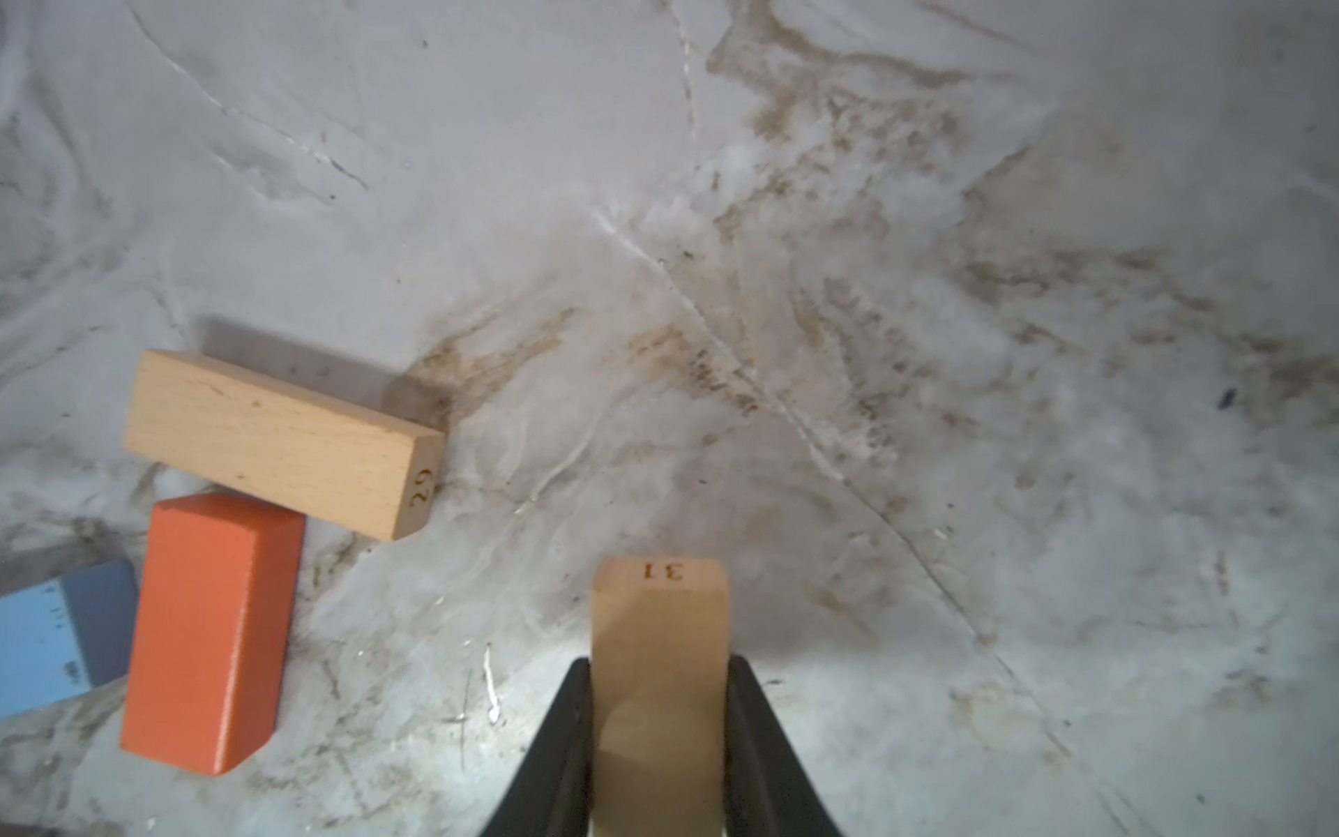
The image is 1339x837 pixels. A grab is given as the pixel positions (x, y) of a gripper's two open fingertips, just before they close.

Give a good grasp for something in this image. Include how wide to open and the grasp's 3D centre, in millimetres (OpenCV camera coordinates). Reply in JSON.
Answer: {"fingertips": [[167, 347], [463, 474]], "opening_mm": 90, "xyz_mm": [-92, -2, 124]}

